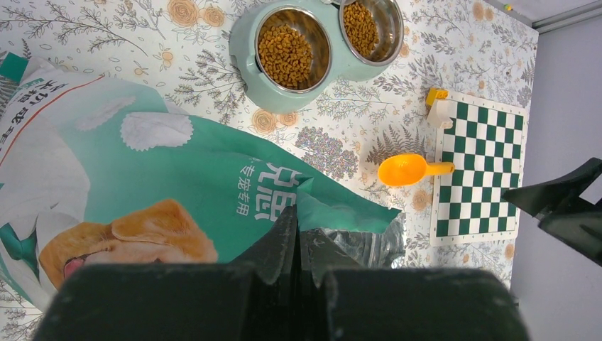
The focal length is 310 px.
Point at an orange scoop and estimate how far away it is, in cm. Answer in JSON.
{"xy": [404, 168], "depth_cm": 55.0}
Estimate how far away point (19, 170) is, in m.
0.202
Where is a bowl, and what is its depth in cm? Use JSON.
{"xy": [291, 15], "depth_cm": 43.4}
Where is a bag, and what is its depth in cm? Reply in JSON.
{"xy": [138, 184], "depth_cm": 18.6}
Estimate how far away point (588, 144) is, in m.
0.713
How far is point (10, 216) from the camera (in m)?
0.198
